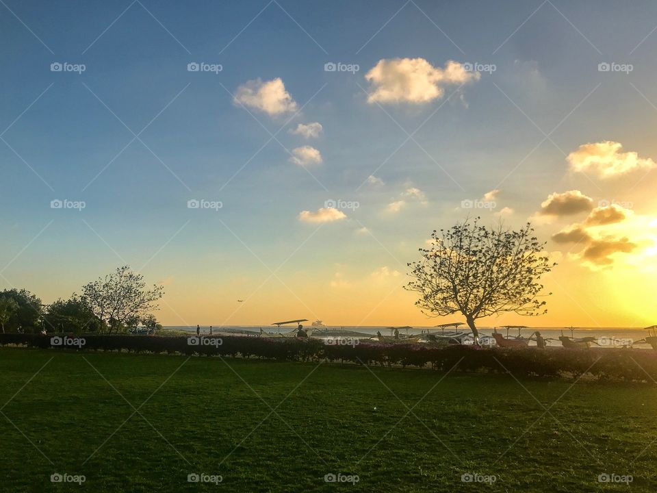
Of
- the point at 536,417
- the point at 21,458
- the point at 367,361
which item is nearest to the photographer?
the point at 21,458

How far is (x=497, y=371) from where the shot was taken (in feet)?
71.8

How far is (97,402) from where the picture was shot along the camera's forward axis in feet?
46.1

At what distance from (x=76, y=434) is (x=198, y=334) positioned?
89.1ft

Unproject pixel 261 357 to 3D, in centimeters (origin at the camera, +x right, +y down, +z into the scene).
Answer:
(-448, 738, 3152)

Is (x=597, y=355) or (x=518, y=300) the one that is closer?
(x=597, y=355)

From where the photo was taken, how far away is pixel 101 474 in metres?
8.16

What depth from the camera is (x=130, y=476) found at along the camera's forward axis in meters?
8.08

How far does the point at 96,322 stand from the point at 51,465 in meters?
49.5

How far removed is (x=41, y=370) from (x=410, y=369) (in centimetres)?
1770

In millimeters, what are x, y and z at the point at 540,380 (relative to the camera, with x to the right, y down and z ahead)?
(8770, 5540, 19656)

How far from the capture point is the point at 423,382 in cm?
1908

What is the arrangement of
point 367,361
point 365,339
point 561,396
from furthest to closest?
point 365,339 > point 367,361 > point 561,396

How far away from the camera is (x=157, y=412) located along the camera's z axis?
41.8 feet

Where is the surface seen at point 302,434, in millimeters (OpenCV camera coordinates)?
(-590, 4204, 10625)

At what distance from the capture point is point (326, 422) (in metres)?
11.8

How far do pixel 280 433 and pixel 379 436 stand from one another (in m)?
2.23

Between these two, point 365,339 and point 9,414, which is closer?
point 9,414

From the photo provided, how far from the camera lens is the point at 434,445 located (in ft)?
32.3

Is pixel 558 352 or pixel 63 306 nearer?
pixel 558 352

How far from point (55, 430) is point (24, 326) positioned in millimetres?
73995

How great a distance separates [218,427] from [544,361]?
1519cm

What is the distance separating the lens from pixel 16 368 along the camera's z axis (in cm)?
2295
